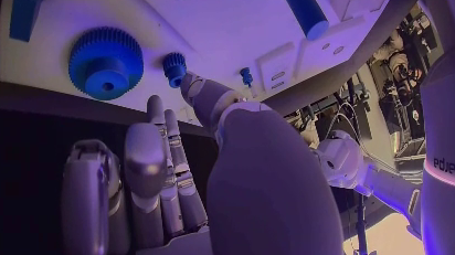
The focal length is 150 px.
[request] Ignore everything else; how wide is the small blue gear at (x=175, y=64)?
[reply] Approximately 21 mm.
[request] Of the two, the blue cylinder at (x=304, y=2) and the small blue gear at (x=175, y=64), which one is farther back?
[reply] The small blue gear.
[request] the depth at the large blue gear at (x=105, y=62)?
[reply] Approximately 82 mm.
